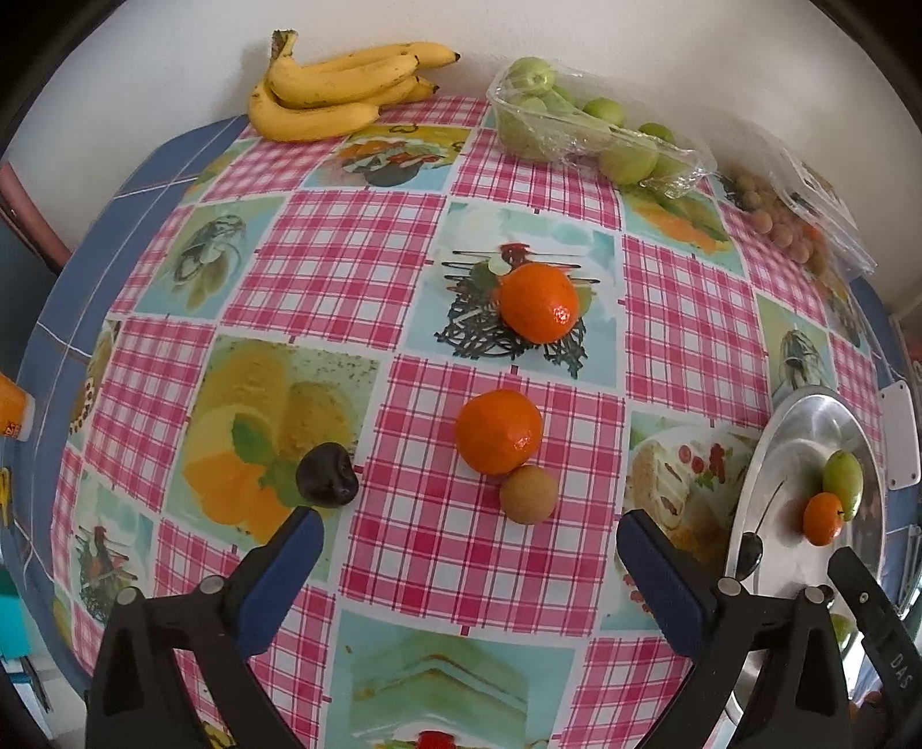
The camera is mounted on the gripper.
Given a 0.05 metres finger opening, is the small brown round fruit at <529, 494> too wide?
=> no
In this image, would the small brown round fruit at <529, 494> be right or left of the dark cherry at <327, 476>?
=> right
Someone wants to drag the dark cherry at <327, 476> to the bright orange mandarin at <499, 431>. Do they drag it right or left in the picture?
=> right
